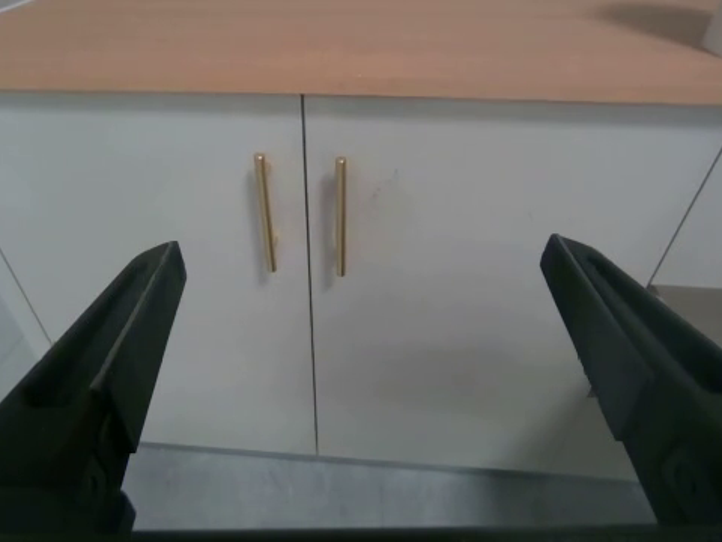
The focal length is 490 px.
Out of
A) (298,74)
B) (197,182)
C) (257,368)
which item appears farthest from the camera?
(257,368)

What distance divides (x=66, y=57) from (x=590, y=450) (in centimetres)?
90.7

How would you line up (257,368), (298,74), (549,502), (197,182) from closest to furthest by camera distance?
(298,74) < (197,182) < (257,368) < (549,502)

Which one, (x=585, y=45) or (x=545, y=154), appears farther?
(x=585, y=45)

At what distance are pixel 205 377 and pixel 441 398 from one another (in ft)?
1.175

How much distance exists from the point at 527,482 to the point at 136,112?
91.8 cm

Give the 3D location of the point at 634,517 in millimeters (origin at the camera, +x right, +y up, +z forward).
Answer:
(498, -451, 897)

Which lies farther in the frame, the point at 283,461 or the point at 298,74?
the point at 283,461

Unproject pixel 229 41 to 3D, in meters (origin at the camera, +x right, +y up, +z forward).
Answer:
(-0.146, 0.253, 0.522)

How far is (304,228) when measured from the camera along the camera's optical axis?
0.539 meters

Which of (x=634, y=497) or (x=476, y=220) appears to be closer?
(x=476, y=220)

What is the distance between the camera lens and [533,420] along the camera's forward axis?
0.759 metres

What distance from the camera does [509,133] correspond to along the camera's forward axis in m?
0.463

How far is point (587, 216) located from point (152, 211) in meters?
0.473

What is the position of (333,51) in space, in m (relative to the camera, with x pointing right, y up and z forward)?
(-0.030, 0.223, 0.490)

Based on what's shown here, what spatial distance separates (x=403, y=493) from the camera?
910 mm

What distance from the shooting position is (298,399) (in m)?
0.744

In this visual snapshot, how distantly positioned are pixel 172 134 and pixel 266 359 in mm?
344

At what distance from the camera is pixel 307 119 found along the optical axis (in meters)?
0.457

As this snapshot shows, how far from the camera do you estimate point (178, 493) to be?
2.899 feet

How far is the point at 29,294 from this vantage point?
624mm

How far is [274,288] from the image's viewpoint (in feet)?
1.962

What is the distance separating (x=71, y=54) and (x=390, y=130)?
0.338 metres
